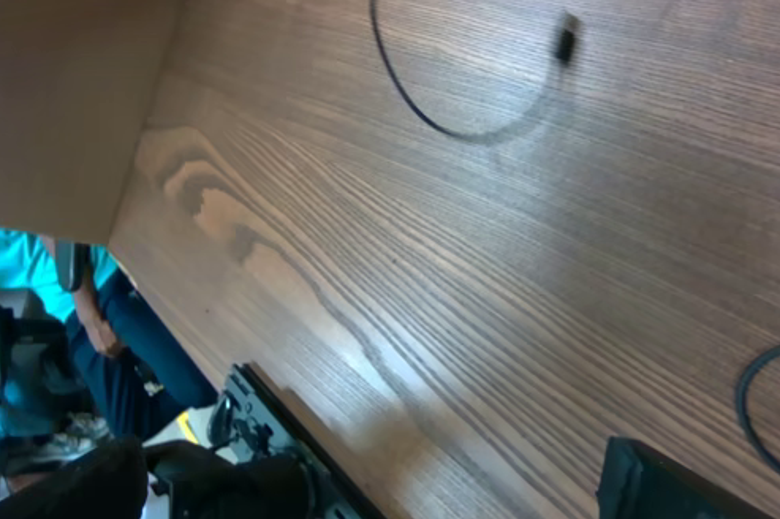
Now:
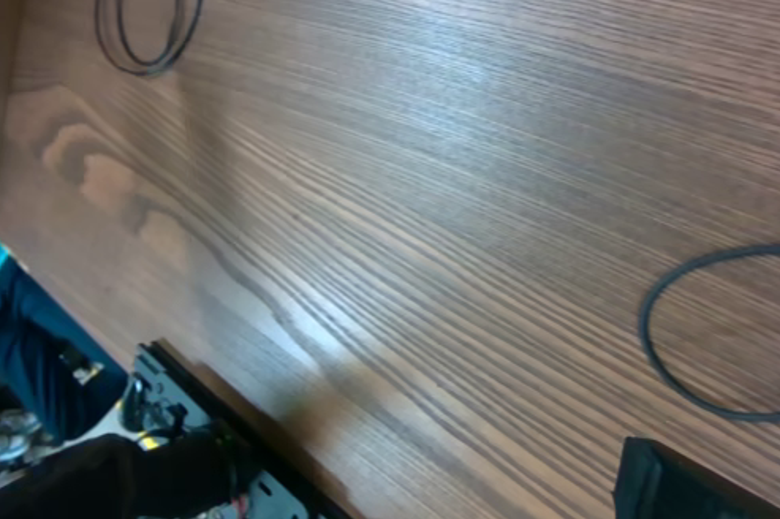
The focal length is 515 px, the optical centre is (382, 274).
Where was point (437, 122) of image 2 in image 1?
[541, 186]
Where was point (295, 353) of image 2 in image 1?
[380, 389]
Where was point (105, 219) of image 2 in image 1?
[213, 246]
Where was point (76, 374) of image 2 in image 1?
[146, 386]
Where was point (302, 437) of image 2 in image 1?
[380, 471]
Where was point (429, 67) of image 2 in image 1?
[537, 135]
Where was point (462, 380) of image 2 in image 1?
[547, 433]
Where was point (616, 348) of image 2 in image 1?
[710, 420]
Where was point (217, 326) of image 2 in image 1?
[308, 356]
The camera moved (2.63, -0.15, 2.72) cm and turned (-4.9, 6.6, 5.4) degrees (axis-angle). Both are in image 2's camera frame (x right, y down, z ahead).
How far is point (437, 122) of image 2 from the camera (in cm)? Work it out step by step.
Same point in image 1: (541, 186)
Lens distortion: small
Without the rotation = (541, 186) rotated by (4.9, -6.6, -5.4) degrees = (470, 131)
Disparity in x = 470 − 437 = 33 px
Pixels from centre = 470 − 382 = 88 px
Depth = (focal length × move right − pixels from centre × move ahead) ÷ disparity = (515 × 2.63 − 88 × 2.72) ÷ 33 = (1354.45 − 239.36) ÷ 33 = 1115.09 ÷ 33 = 33.8 cm
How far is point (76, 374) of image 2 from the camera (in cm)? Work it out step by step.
Same point in image 1: (146, 386)
Lens distortion: small
Without the rotation = (146, 386) rotated by (4.9, -6.6, -5.4) degrees = (85, 371)
Disparity in x = 85 − 76 = 9 px, too small to triangulate
Depth ≈ 127.0 cm
